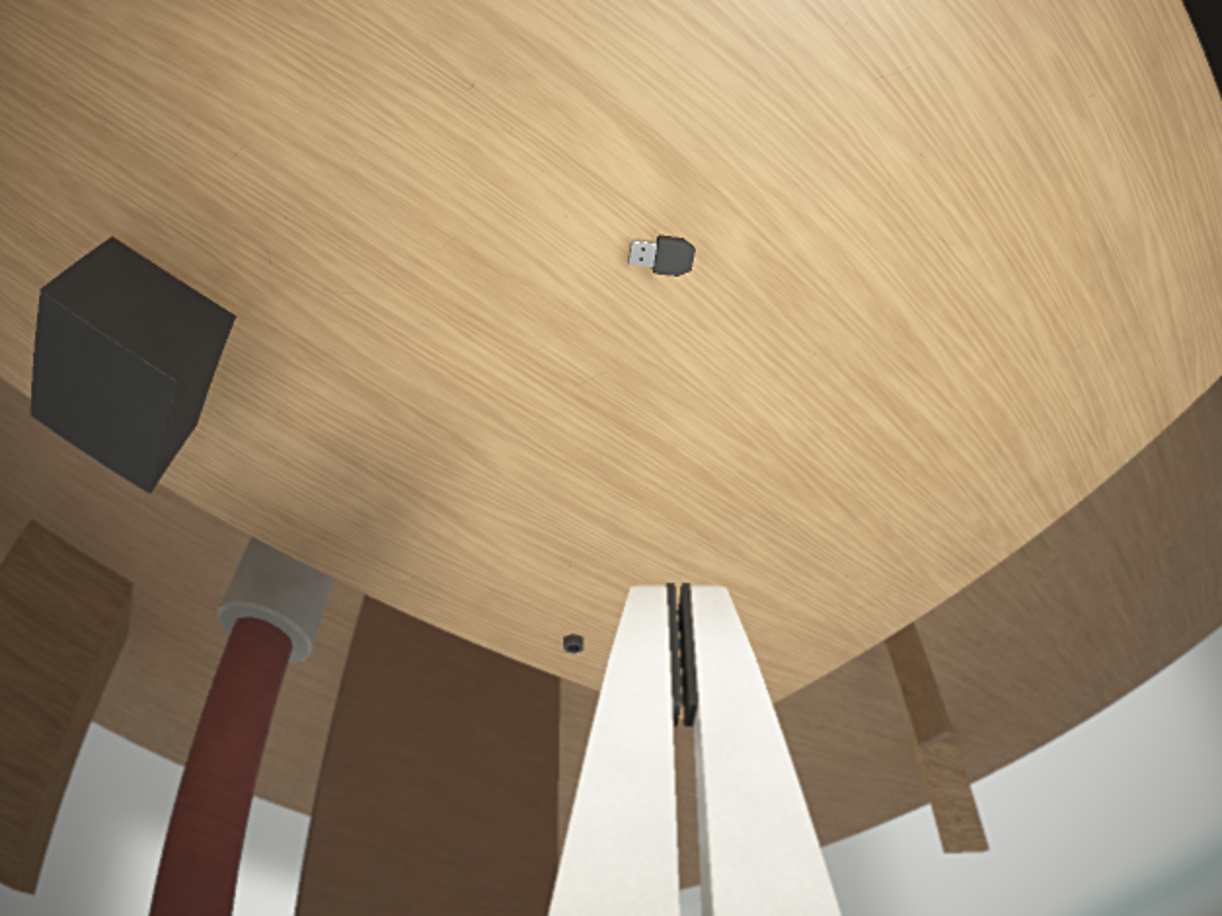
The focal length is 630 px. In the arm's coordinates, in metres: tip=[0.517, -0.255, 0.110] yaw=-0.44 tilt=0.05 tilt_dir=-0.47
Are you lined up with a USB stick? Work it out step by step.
USB stick: pixel (663, 254)
Spot straight below the gripper: (629, 232)
Offset right in the picture: about 0.016 m
Offset up in the picture: about -0.008 m
Picture right, in the arm's axes = (cos(yaw), sin(yaw)) = (cos(-0.44), sin(-0.44)) = (0.905, -0.426)
Picture up, in the arm's axes = (-sin(yaw), cos(yaw)) = (0.426, 0.905)
Move = offset right * picture right + offset up * picture up = 0.016 * (0.905, -0.426) + (-0.008) * (0.426, 0.905) = (0.011, -0.014) m
New position = tip + move = (0.517, -0.255) + (0.011, -0.014) = (0.528, -0.269) m
Length of the move = sqrt(0.011^2 + (-0.014)^2) = 0.018 m
Lined up (within 0.02 m)? 0.018 < 0.02, so yes
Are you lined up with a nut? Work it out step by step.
Nut: pixel (573, 644)
Spot straight below the gripper: (629, 232)
Offset right in the picture: about -0.040 m
Offset up in the picture: about -0.323 m
Picture right, in the arm's axes = (cos(yaw), sin(yaw)) = (cos(-0.44), sin(-0.44)) = (0.905, -0.426)
Picture up, in the arm's axes = (-sin(yaw), cos(yaw)) = (0.426, 0.905)
Move = offset right * picture right + offset up * picture up = -0.040 * (0.905, -0.426) + (-0.323) * (0.426, 0.905) = (-0.174, -0.275) m
New position = tip + move = (0.517, -0.255) + (-0.174, -0.275) = (0.343, -0.530) m
Length of the move = sqrt((-0.174)^2 + (-0.275)^2) = 0.325 m
Lined up (within 0.02 m)? 0.325 >= 0.02, so no
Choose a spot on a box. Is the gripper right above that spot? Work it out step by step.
Box: pixel (125, 359)
Spot straight below the gripper: (629, 232)
Offset right in the picture: about -0.244 m
Offset up in the picture: about -0.015 m
Picture right, in the arm's axes = (cos(yaw), sin(yaw)) = (cos(-0.44), sin(-0.44)) = (0.905, -0.426)
Picture up, in the arm's axes = (-sin(yaw), cos(yaw)) = (0.426, 0.905)
Move = offset right * picture right + offset up * picture up = -0.244 * (0.905, -0.426) + (-0.015) * (0.426, 0.905) = (-0.227, 0.090) m
New position = tip + move = (0.517, -0.255) + (-0.227, 0.090) = (0.290, -0.165) m
Length of the move = sqrt((-0.227)^2 + 0.090^2) = 0.244 m
Lined up (within 0.02 m)? 0.244 >= 0.02, so no
